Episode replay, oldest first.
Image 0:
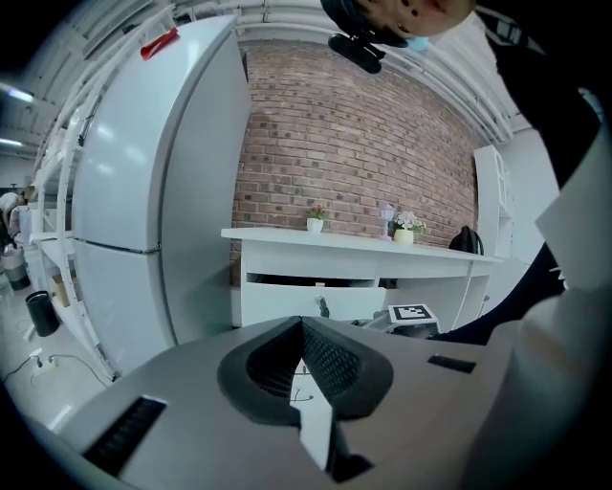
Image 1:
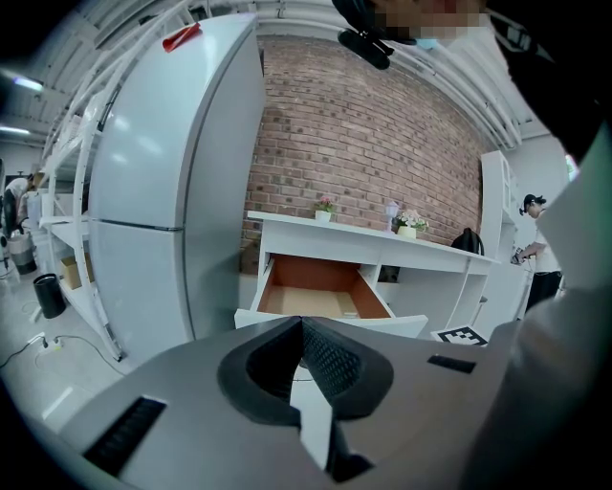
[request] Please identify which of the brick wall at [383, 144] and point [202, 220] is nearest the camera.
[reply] point [202, 220]
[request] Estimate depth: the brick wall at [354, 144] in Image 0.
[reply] 0.816 meters
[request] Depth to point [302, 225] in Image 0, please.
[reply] 0.850 meters
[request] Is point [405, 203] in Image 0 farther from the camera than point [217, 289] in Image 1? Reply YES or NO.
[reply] YES
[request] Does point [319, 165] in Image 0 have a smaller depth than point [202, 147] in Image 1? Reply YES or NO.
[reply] NO
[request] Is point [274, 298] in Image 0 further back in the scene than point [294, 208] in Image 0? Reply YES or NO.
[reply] NO
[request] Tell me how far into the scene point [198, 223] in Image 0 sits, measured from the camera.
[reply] 0.429 meters
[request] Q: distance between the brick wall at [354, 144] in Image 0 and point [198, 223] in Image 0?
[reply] 0.991 meters
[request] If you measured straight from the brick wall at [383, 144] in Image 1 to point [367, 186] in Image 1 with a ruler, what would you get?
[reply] 0.367 meters
